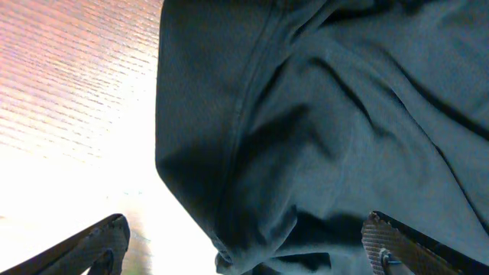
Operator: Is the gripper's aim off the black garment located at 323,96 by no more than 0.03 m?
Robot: No
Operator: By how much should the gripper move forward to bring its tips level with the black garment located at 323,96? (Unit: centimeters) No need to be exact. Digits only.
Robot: 12
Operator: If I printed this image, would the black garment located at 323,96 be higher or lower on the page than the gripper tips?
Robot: Higher
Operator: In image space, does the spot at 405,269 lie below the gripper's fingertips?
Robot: Yes
